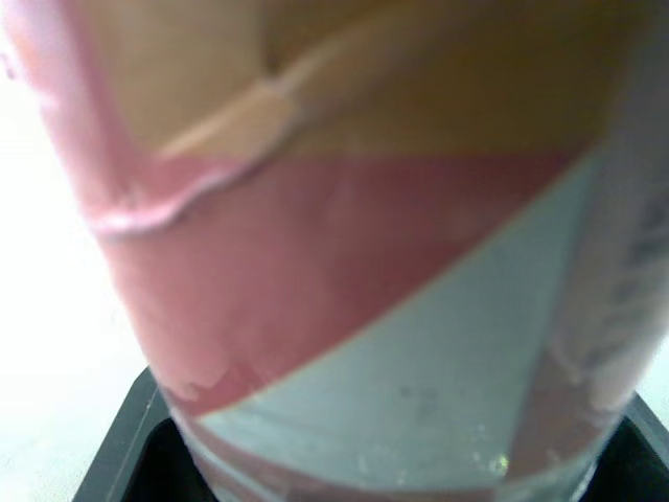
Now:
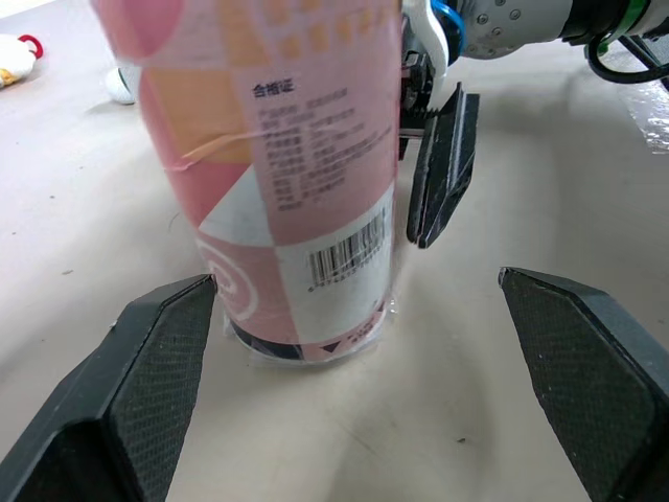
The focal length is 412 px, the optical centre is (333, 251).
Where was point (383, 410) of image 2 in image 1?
out of view
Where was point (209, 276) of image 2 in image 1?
moved
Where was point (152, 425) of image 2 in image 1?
on the gripper
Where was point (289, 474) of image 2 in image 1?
out of view
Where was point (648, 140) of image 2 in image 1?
out of view
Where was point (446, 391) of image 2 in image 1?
out of view
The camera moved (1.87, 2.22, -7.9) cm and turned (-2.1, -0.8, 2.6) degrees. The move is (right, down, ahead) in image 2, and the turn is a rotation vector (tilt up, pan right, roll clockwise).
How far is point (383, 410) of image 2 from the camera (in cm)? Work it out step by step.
Match in image 1: out of view, so can't triangulate
Depth ≈ 11.8 cm
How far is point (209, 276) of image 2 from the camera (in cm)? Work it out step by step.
Match in image 1: it moved, so can't triangulate
Depth ≈ 10.0 cm
